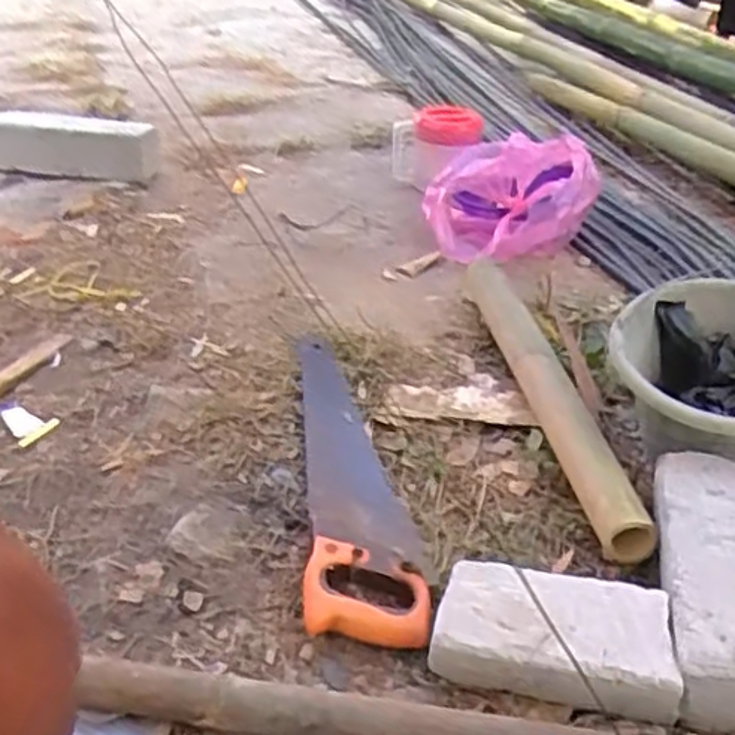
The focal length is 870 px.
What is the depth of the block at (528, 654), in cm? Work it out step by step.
Edge pixels: (432, 629), (683, 679)
Actual size ≈ 23.2 cm
Size in the image = √((683 − 432)² + (679 − 629)²) = 256 px
Depth = focal length × actual size / size in the image = 870 × 23.2 / 256 = 78.8 cm
